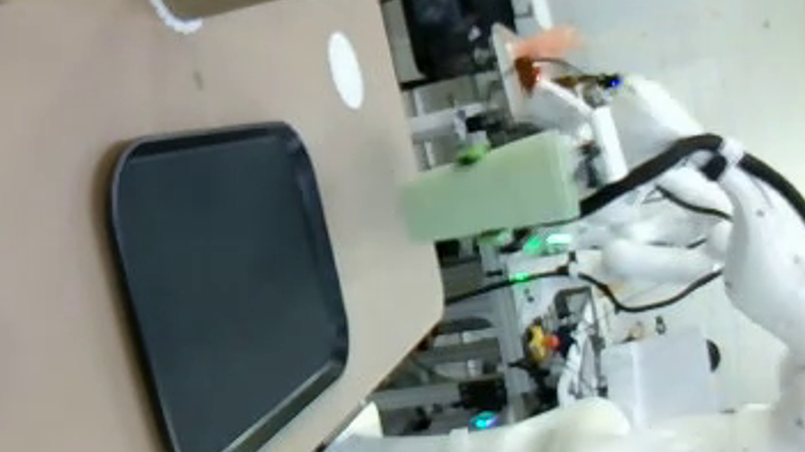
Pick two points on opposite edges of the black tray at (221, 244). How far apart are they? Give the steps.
Physical size ≈ 25.9 cm
Edges: (196, 133), (266, 439)
Size in pixels = √((266 - 196)² + (439 - 133)²) = 314 px
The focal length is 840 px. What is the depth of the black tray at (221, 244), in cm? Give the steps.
Depth = focal length · physical size / size in pixels = 840 · 25.9 / 314 = 69.3 cm
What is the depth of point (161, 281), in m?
0.599
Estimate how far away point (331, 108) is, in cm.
96.0
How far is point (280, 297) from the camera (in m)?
0.766
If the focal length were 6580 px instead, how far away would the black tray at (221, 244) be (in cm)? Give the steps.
Depth = focal length · physical size / size in pixels = 6580 · 25.9 / 314 = 542.7 cm
